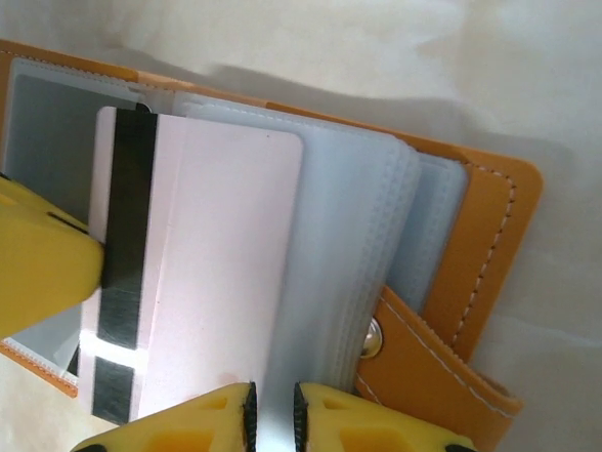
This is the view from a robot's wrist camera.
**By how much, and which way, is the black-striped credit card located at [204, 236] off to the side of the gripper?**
1.7 cm to the left or so.

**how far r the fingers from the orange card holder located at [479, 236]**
Looks like 5.7 cm.

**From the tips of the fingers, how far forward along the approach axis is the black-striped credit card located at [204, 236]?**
Still 1.7 cm.

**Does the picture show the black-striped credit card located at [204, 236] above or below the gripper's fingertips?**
In the picture, the black-striped credit card located at [204, 236] is above the gripper's fingertips.

